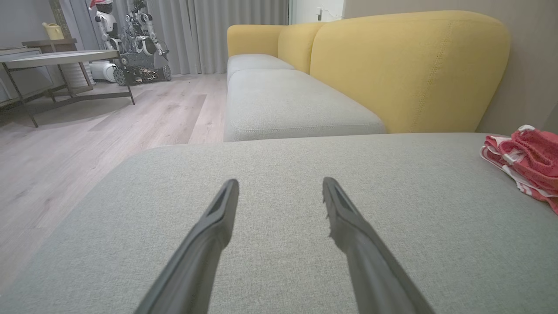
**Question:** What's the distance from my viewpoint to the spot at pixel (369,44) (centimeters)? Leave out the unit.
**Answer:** 87.1

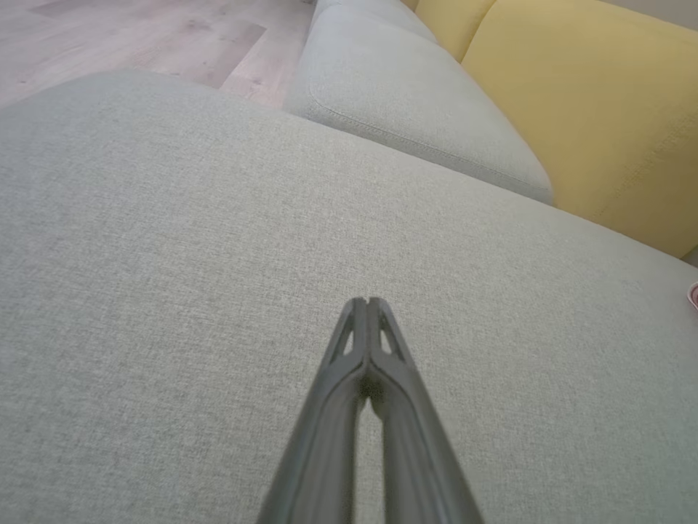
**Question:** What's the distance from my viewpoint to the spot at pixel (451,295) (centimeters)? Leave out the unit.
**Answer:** 26.9

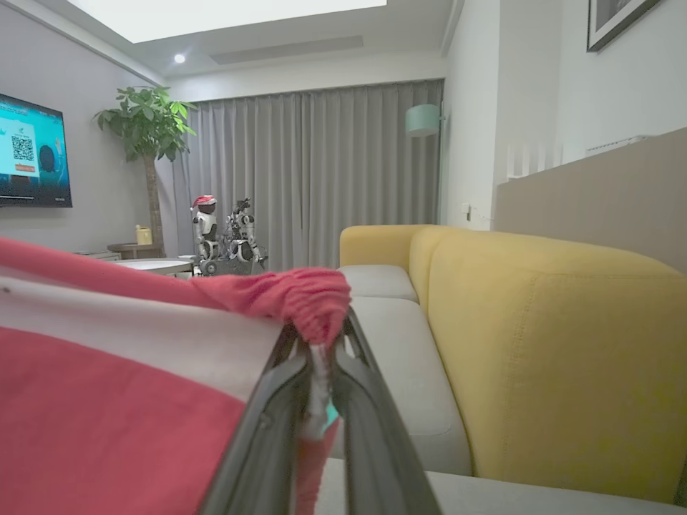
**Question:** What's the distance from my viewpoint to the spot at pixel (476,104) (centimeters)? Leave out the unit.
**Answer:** 224.5

